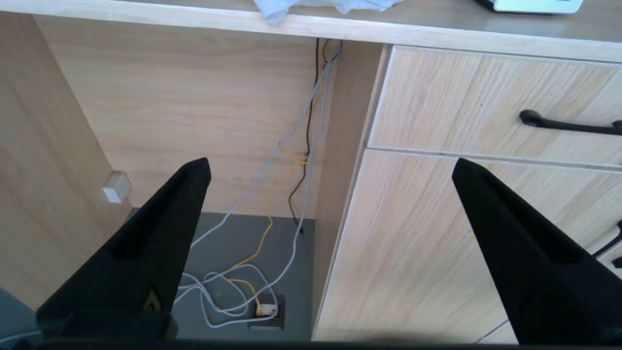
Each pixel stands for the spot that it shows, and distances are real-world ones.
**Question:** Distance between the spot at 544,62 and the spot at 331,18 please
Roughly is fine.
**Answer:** About 191 millimetres apart.

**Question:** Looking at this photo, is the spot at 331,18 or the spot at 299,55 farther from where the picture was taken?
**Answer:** It's the spot at 299,55.

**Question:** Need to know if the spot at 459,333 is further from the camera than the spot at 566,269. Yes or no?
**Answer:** Yes.

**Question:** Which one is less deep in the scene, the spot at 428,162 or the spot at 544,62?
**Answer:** That's the spot at 544,62.

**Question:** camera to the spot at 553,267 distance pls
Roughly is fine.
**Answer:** Maybe 80 millimetres.

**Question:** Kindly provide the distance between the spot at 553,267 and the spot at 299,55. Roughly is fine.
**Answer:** Estimated: 805 millimetres.

